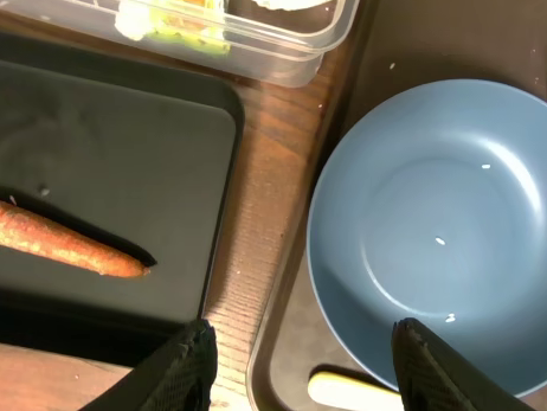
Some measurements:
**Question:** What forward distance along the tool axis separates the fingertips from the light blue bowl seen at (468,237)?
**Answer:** About 6.8 in

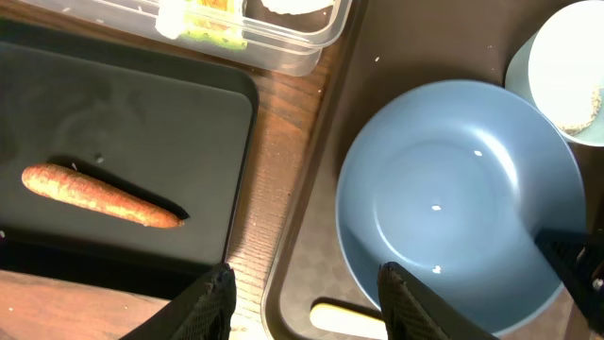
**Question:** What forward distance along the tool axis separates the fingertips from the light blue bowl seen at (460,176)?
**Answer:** About 7.1 in

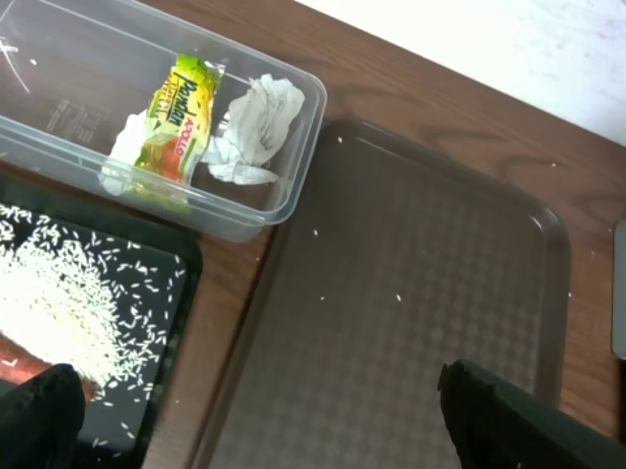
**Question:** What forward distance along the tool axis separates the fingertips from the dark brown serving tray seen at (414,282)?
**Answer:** About 10.8 in

